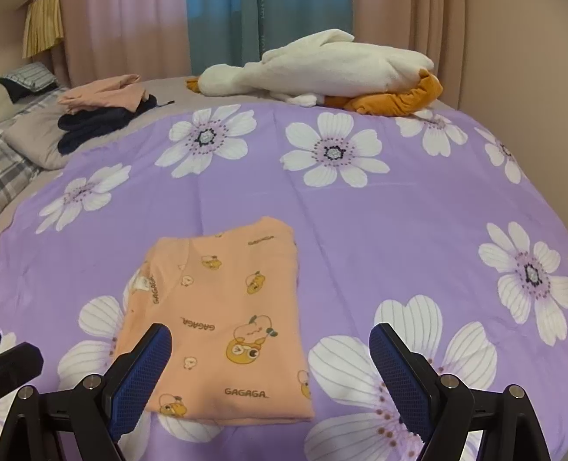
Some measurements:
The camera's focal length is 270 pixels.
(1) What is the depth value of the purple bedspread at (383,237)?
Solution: Close to 367 millimeters.
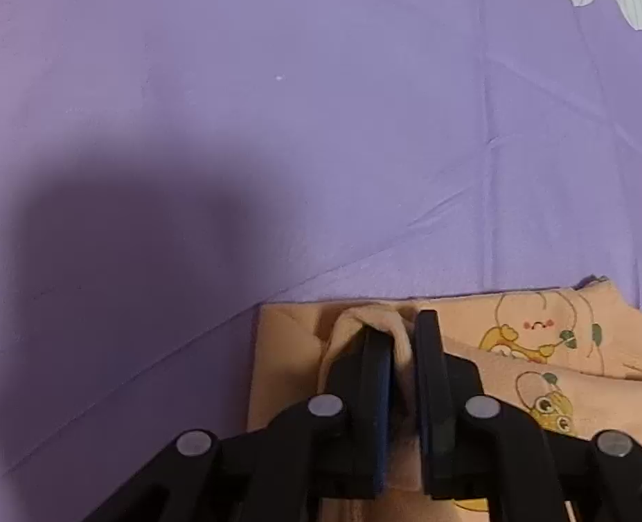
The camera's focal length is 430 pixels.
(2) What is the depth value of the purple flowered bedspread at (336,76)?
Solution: Close to 138 millimeters.
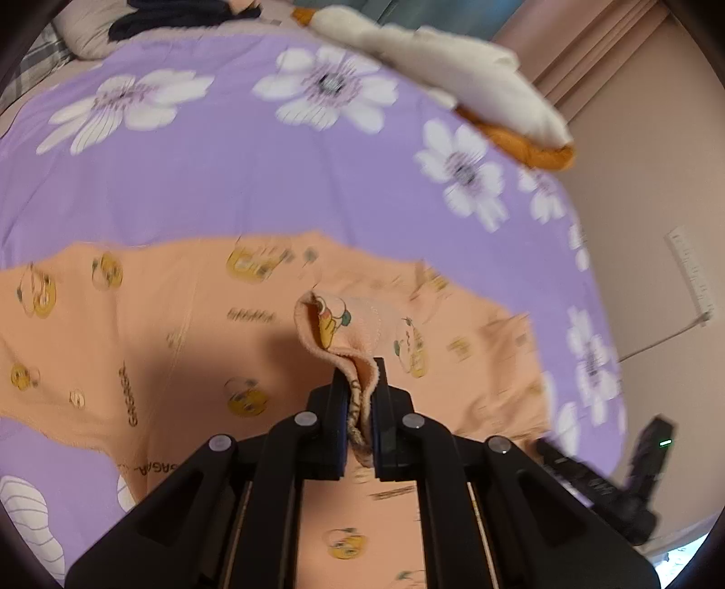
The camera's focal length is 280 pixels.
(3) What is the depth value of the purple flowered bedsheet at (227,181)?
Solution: Close to 215 millimeters.
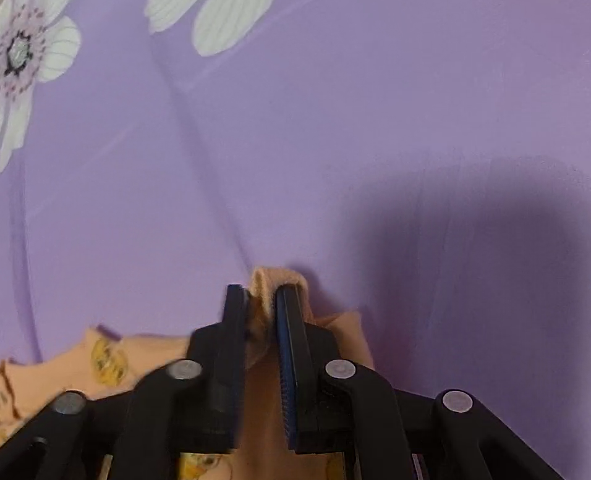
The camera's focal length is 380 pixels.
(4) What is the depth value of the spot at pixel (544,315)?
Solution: Close to 98 millimeters.
